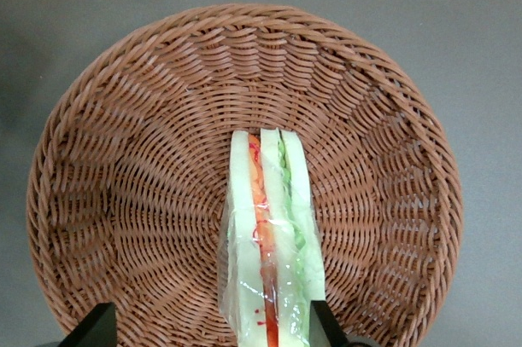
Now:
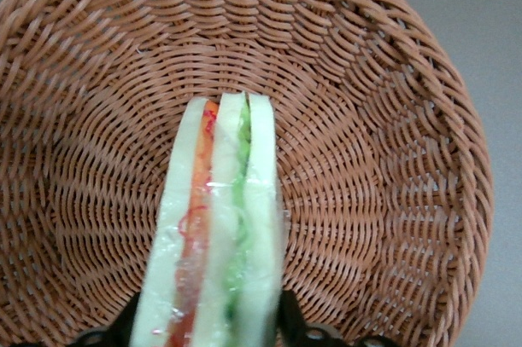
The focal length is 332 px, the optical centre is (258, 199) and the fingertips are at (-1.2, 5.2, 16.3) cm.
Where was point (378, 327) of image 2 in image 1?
[373, 314]
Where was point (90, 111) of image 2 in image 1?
[147, 136]
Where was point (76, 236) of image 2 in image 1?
[131, 236]
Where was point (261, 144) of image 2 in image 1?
[297, 172]
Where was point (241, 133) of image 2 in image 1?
[281, 162]
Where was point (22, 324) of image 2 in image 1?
[92, 305]
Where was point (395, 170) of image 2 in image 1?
[389, 189]
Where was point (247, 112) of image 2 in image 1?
[282, 145]
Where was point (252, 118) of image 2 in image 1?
[288, 151]
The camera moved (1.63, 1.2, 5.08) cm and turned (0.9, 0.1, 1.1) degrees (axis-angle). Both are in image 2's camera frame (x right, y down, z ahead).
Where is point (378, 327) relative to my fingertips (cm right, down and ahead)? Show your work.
Match in image 1: (373, 314)
Lens distortion: small
Without the rotation = (373, 314) rotated by (-0.9, -0.1, -1.1) degrees = (375, 318)
Disparity in y = 318 − 327 = -9 px, too small to triangulate
Estimated depth ≈ 20.3 cm
Right of the camera = (x − centre x) × depth ÷ focal length = (378 − 258) × 20.3 ÷ 332 = 7.3 cm
Down from the camera = (y − centre y) × depth ÷ focal length = (327 − 199) × 20.3 ÷ 332 = 7.8 cm
Offset = (right, down, depth) − fingertips = (7.3, 7.8, 20.3) − (-1.2, 5.2, 16.3) = (8.5, 2.6, 4.0) cm
Would closing now pinch that exact spot? no
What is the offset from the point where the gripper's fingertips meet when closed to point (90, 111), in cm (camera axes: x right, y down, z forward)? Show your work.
Match in image 1: (147, 136)
Lens distortion: small
Without the rotation = (147, 136) rotated by (-0.9, -0.1, -1.1) degrees = (146, 143)
Disparity in x = 146 − 90 = 56 px
Pixels from centre = 146 − 258 = -112 px
Depth = (focal length × move right − pixels from centre × move ahead) ÷ disparity = (332 × 1.63 − (-112) × 5.08) ÷ 56 = (541.16 − (-568.96)) ÷ 56 = 1110.12 ÷ 56 = 19.8 cm
Right of the camera = (x − centre x) × depth ÷ focal length = (90 − 258) × 19.8 ÷ 332 = -10.0 cm
Down from the camera = (y − centre y) × depth ÷ focal length = (111 − 199) × 19.8 ÷ 332 = -5.2 cm
Offset = (right, down, depth) − fingertips = (-10.0, -5.2, 19.8) − (-1.2, 5.2, 16.3) = (-8.8, -10.4, 3.5) cm
Would closing now pinch that exact spot? no
